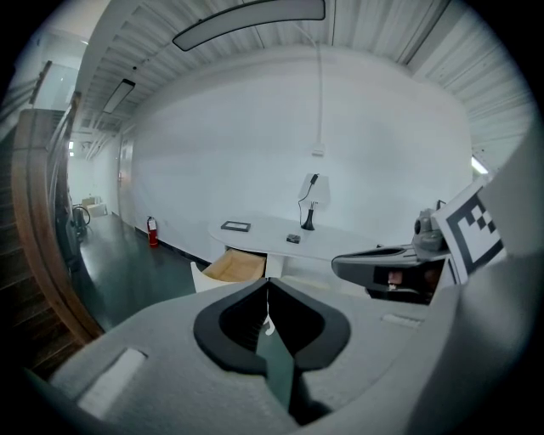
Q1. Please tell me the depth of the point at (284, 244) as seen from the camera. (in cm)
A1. 60 centimeters.

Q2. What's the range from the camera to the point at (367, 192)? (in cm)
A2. 86 centimeters.

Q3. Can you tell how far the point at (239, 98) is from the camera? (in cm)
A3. 96 centimeters.

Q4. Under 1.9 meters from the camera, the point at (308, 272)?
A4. Yes.

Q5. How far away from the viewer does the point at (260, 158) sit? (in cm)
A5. 102 centimeters.

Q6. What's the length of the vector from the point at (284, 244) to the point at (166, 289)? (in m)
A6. 1.29 meters.

